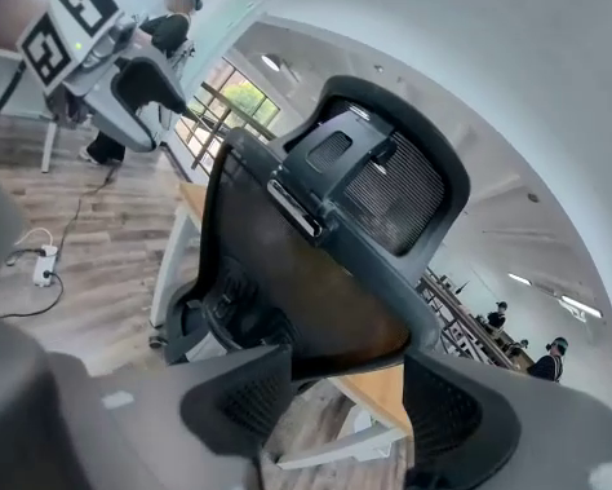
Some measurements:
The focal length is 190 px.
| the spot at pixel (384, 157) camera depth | 220 millimetres. |
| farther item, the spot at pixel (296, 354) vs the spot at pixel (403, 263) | The spot at pixel (296, 354). |
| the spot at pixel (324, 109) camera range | 289 millimetres. |
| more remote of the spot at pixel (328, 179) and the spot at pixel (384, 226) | The spot at pixel (384, 226). |
